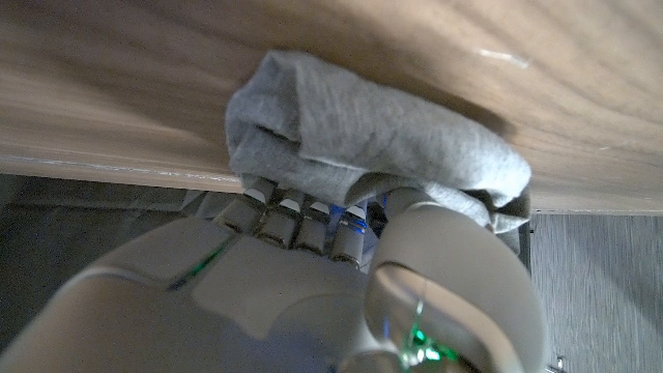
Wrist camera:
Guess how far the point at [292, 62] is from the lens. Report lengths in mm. It's about 59 millimetres away.
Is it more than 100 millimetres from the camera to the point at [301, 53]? no
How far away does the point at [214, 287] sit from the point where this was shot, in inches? It's 2.3 inches away.
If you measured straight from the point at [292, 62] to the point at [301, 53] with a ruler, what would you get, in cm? Roughly 0.3 centimetres.
